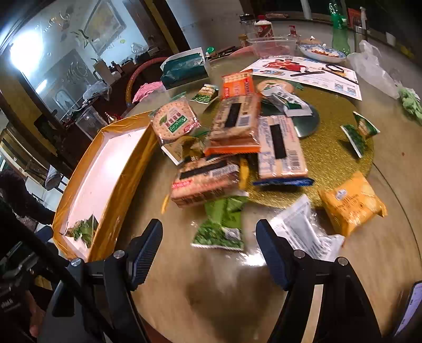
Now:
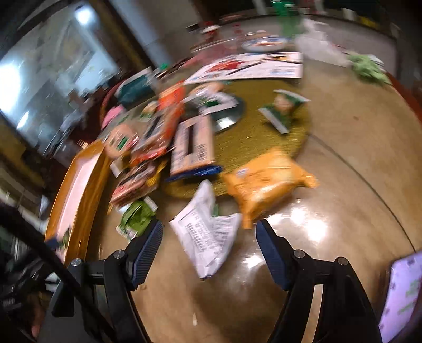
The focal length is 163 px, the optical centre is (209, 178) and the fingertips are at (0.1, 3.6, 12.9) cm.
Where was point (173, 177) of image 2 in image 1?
[262, 181]
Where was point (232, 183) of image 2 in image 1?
[333, 203]
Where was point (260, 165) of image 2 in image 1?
[355, 190]
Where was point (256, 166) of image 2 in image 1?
[352, 190]
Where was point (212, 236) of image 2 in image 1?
[313, 254]
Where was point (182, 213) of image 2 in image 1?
[276, 223]
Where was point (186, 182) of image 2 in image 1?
[266, 188]
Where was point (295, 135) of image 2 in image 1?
[365, 161]
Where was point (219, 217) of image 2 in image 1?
[323, 236]
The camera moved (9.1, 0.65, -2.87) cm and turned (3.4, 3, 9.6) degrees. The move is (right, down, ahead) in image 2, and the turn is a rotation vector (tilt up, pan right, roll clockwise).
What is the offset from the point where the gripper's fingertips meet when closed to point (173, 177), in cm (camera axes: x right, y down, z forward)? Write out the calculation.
Match in image 1: (262, 181)
Lens distortion: small
Corrected for the turn = (262, 181) rotated by (-3.4, -3, -9.6) degrees = (253, 182)
Parallax in x = 253 - 173 = 80 px
Pixels from centre = 253 - 209 = 44 px
Depth = (focal length * move right - pixels from centre * move ahead) / parallax = (163 * 9.1 - 44 * (-2.87)) / 80 = (1483.3 - (-126.28)) / 80 = 1609.58 / 80 = 20.1 cm
Right of the camera = (x - centre x) * depth / focal length = (173 - 209) * 20.1 / 163 = -4.4 cm
Down from the camera = (y - centre y) * depth / focal length = (177 - 178) * 20.1 / 163 = -0.1 cm
Offset = (right, down, depth) - fingertips = (-4.4, -0.1, 20.1) - (0.1, 3.6, 12.9) = (-4.5, -3.7, 7.2) cm
Between the fingers? no
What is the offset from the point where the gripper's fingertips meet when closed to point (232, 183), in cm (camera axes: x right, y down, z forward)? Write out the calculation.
Match in image 1: (333, 203)
Lens distortion: too large to triangulate
Estimated depth: about 15.3 cm
Right of the camera = (x - centre x) * depth / focal length = (232 - 209) * 15.3 / 163 = 2.2 cm
Down from the camera = (y - centre y) * depth / focal length = (183 - 178) * 15.3 / 163 = 0.5 cm
Offset = (right, down, depth) - fingertips = (2.2, 0.5, 15.3) - (0.1, 3.6, 12.9) = (2.1, -3.1, 2.4) cm
Between the fingers? no
